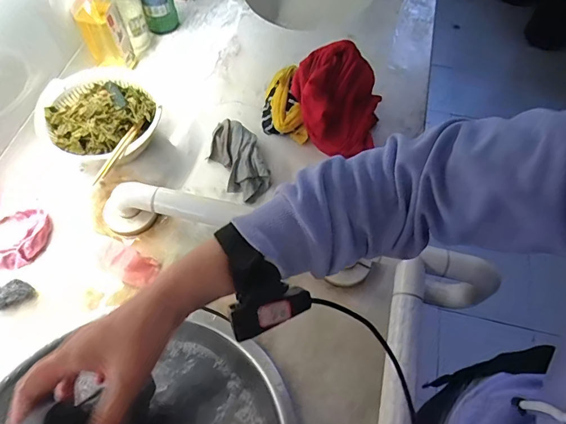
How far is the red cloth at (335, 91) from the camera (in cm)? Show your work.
Edge pixels: (318, 48), (360, 152)
Physical span ≈ 17.1 cm
Span in pixels = √((360 - 318)² + (152 - 48)²) = 112 px
Focal length ≈ 410 px
Depth = focal length × physical span / span in pixels = 410 × 17.1 / 112 = 62.6 cm
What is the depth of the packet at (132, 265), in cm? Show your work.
Edge pixels: (98, 248), (154, 278)
Physical span ≈ 8.7 cm
Span in pixels = √((154 - 98)² + (278 - 248)²) = 64 px
Depth = focal length × physical span / span in pixels = 410 × 8.7 / 64 = 55.7 cm
